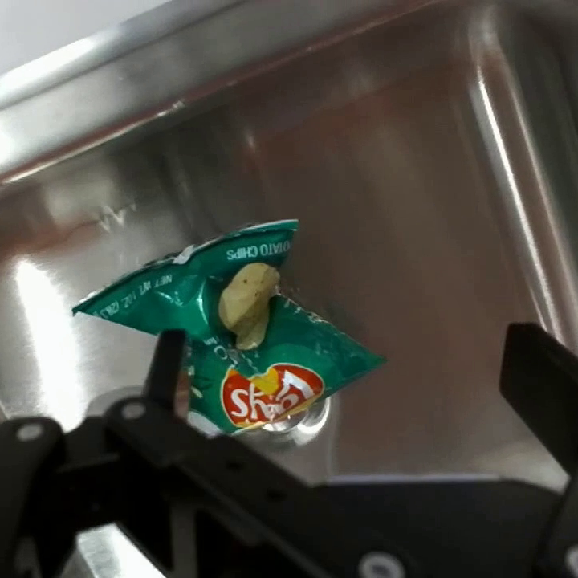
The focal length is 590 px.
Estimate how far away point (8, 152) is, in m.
0.229
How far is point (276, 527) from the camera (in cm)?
7.7
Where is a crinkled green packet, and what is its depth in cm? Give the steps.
Pixel: (259, 384)
Edges: (177, 254), (280, 418)
Size in the image = √((280 − 177)² + (418 − 254)²) = 194 px
Actual size ≈ 10.0 cm
Depth = focal length × actual size / size in the image = 590 × 10.0 / 194 = 30.4 cm
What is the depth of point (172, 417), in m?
0.109
